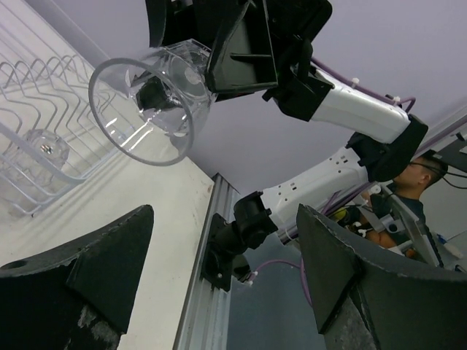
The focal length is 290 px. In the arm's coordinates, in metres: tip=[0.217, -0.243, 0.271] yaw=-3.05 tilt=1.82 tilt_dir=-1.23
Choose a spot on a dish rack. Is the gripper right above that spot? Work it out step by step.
Dish rack: at (54, 145)
Going straight down, the gripper lands: below the picture
Error right in the picture ≈ -0.120 m
Error up in the picture ≈ 0.192 m
Picture right, in the arm's axes = (cos(yaw), sin(yaw)) = (cos(-3.05), sin(-3.05)) = (-0.996, -0.091)
Picture up, in the arm's axes = (-sin(yaw), cos(yaw)) = (0.091, -0.996)
Move = error right × picture right + error up × picture up = -0.120 × (-0.996, -0.091) + 0.192 × (0.091, -0.996) = (0.137, -0.180) m
Goal = tip + move = (0.217, -0.243) + (0.137, -0.180) = (0.354, -0.423) m
Distance to move = √(0.137² + (-0.180)²) = 0.226 m
Lined up (within 0.02 m)? 0.226 ≥ 0.02, so no
